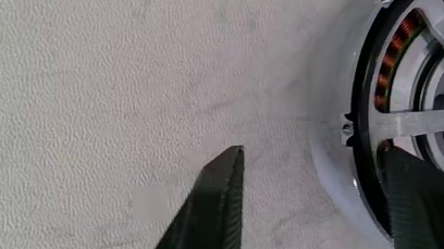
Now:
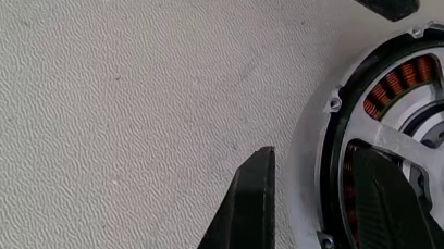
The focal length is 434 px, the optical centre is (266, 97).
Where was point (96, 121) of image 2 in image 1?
out of view
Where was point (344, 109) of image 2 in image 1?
moved
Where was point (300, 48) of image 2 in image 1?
out of view
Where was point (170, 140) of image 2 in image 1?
out of view
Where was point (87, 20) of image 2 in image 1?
out of view
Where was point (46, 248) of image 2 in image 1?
out of view
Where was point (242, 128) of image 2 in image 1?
out of view
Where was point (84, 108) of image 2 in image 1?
out of view
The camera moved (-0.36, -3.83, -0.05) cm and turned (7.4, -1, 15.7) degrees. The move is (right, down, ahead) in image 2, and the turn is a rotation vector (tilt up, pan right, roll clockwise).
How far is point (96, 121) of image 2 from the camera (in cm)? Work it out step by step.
In image 1: out of view, so can't triangulate
Depth ≈ 12.1 cm
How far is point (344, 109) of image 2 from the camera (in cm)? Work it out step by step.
In image 1: it moved, so can't triangulate
Depth ≈ 11.7 cm
